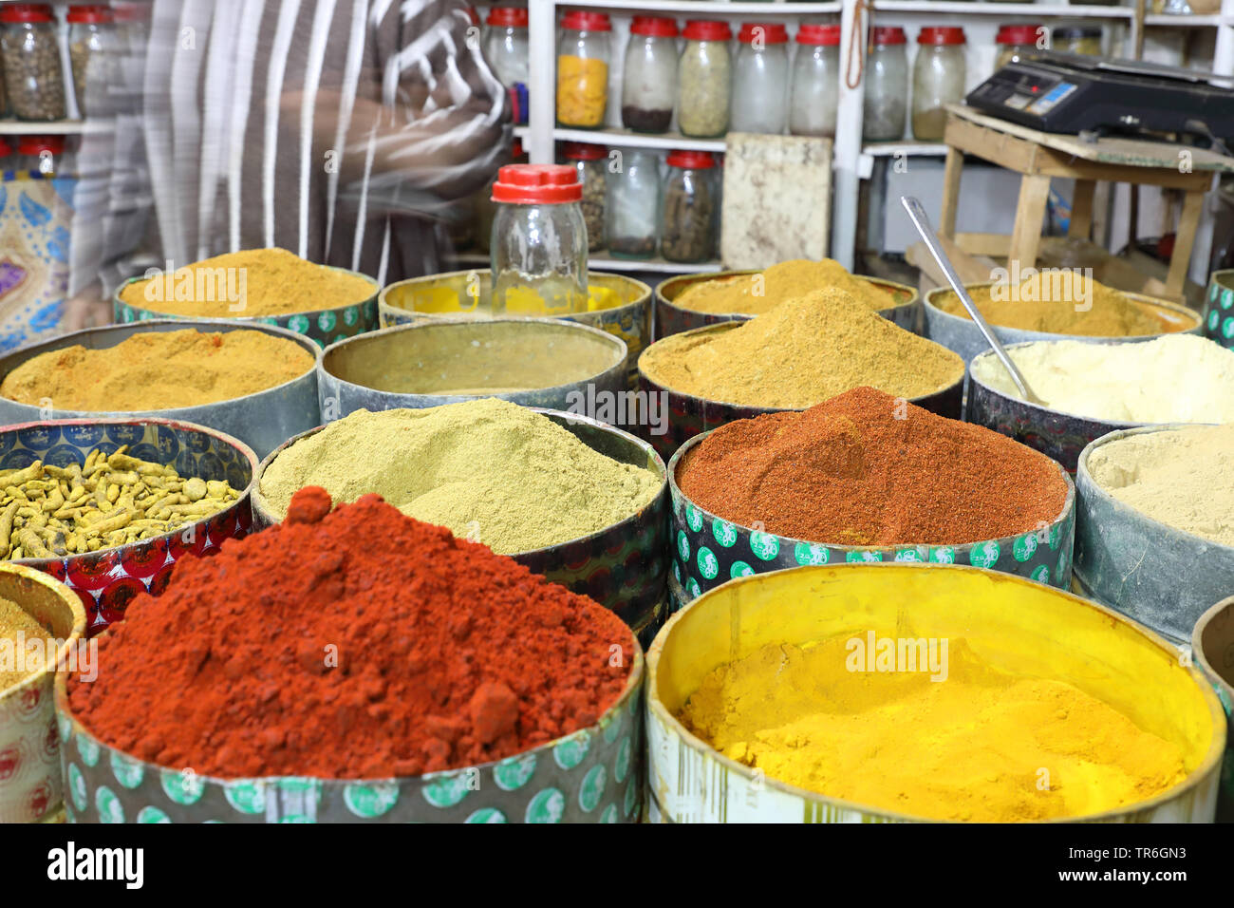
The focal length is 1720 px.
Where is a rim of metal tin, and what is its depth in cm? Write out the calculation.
Position in the image: (426, 776)
Opposite edges: (56, 711), (638, 717)
Size in pixels = √((638 − 56)² + (717 − 711)²) = 582 px
Physical size ≈ 37.8 cm
Depth = focal length × physical size ÷ size in pixels = 1720 × 37.8 ÷ 582 = 111.7 cm
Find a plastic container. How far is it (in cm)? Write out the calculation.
Position in the image: (538, 241)
Opposite edges: (538, 164), (538, 314)
Size in pixels = 314 − 164 = 150 px
Physical size ≈ 16.3 cm
Depth = focal length × physical size ÷ size in pixels = 1720 × 16.3 ÷ 150 = 186.9 cm
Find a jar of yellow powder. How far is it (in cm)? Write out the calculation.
Position in the image: (583, 69)
Opposite edges: (580, 126), (587, 12)
Size in pixels = √((587 − 580)² + (126 − 12)²) = 114 px
Physical size ≈ 20.0 cm
Depth = focal length × physical size ÷ size in pixels = 1720 × 20.0 ÷ 114 = 301.8 cm
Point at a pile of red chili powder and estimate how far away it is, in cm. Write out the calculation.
Position in the image: (350, 655)
Opposite edges: (69, 685), (632, 640)
Size in pixels = √((632 − 69)² + (685 − 640)²) = 565 px
Physical size ≈ 36.4 cm
Depth = focal length × physical size ÷ size in pixels = 1720 × 36.4 ÷ 565 = 110.8 cm
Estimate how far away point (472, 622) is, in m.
1.127
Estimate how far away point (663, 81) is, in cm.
298.5
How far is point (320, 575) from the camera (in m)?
1.127
